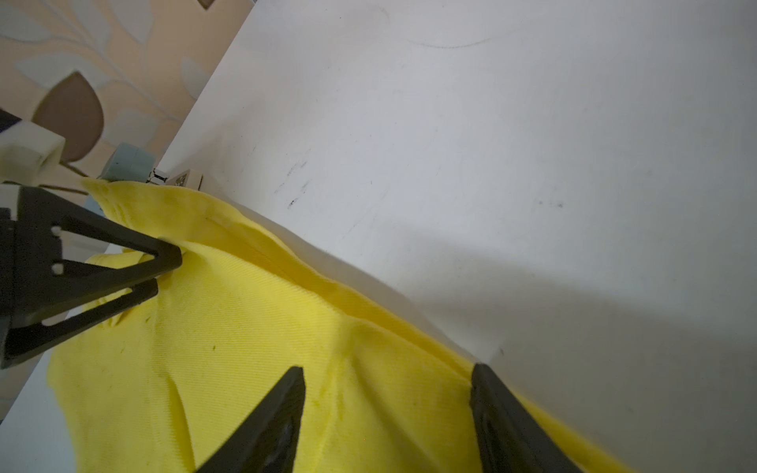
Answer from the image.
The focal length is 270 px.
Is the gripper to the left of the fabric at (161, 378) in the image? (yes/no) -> No
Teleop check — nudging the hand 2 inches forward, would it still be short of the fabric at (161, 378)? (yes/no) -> Yes
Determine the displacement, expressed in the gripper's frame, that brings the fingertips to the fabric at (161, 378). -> 6.2 inches to the left, then 3.3 inches down, then 2.4 inches forward
